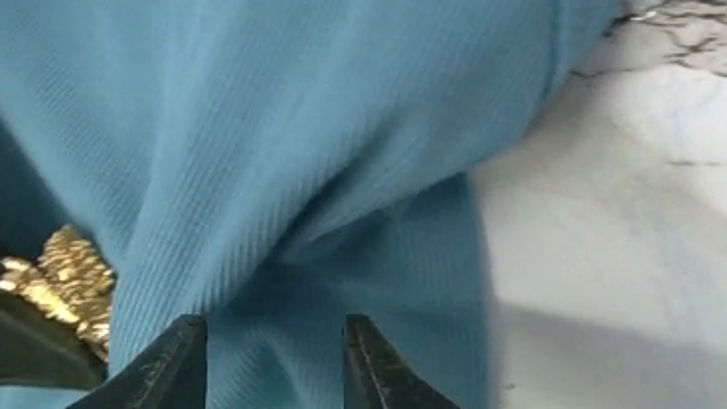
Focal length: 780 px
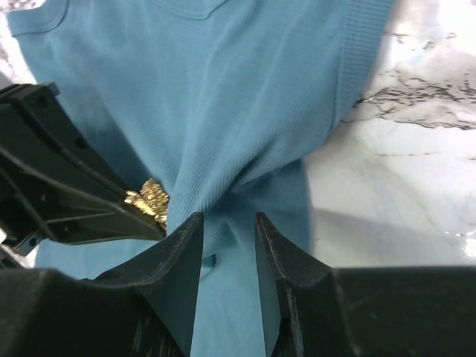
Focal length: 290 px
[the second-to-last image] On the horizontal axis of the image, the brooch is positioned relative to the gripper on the left.
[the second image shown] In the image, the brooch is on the left.
